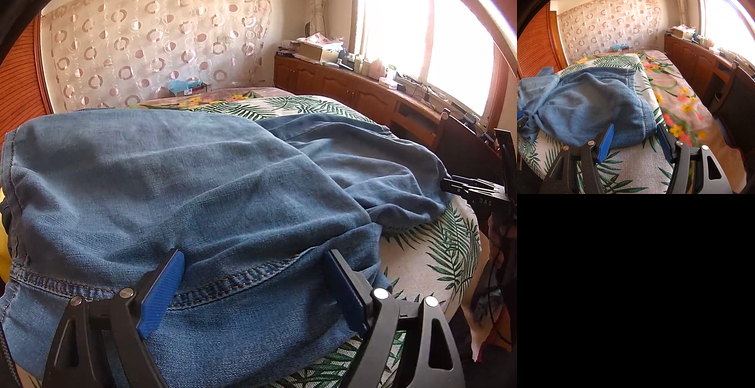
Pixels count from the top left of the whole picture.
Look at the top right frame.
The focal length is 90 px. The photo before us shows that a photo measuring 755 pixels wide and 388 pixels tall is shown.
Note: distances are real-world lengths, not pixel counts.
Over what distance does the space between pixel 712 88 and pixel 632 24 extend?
180.5 centimetres

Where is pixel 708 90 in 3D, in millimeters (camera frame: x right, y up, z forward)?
(889, 159, 869)

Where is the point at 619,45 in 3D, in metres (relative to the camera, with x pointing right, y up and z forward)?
(-0.336, 1.240, 1.691)

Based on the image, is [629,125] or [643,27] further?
[643,27]

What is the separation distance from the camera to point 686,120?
43.9 cm

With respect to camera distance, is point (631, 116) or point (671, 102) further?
point (671, 102)

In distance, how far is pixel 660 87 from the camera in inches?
24.89

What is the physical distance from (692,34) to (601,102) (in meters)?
1.740

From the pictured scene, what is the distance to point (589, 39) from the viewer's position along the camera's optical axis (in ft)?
4.818

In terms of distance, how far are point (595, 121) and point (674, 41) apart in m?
1.792

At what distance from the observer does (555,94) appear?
0.216 metres

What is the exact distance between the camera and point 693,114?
0.461m

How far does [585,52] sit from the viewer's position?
167.6 cm

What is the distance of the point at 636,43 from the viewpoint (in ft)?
5.485

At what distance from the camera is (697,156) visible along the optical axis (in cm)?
6.0

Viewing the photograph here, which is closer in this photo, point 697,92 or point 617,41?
point 697,92

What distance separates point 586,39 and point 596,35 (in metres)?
0.241
